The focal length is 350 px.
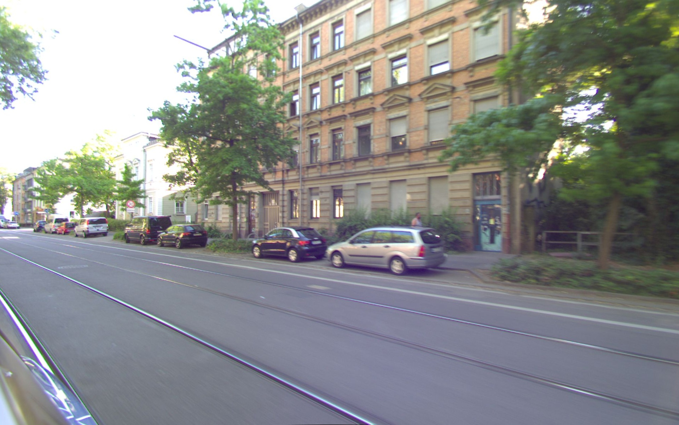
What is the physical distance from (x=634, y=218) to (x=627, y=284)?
6890 mm

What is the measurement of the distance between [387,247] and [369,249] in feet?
2.25

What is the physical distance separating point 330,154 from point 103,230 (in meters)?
25.7

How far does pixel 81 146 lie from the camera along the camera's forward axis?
39.2 metres

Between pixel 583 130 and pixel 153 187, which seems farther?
pixel 153 187

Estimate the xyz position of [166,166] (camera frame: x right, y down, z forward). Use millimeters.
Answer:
(-19157, -4960, 40160)

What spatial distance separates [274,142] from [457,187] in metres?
9.57

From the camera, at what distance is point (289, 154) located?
56.0 feet

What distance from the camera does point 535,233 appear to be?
15.2 metres

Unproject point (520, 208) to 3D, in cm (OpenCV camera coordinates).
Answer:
(784, -14, 1487)

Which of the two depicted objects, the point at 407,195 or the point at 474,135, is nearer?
the point at 474,135

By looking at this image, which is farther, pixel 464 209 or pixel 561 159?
pixel 464 209

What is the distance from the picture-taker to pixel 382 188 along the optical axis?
19426mm

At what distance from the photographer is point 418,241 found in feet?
38.8

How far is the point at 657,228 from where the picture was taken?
12416 mm

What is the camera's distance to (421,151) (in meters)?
18.0

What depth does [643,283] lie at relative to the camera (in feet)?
25.4

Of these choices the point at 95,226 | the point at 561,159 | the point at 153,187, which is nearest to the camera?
the point at 561,159

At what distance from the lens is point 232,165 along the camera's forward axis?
16057mm

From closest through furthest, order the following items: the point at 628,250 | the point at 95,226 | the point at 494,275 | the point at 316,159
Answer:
1. the point at 494,275
2. the point at 628,250
3. the point at 316,159
4. the point at 95,226

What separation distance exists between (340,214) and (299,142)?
22.4 feet

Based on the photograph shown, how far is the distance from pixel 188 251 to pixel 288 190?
24.8ft

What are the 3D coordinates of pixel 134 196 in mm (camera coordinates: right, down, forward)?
(-17005, -1255, 30035)
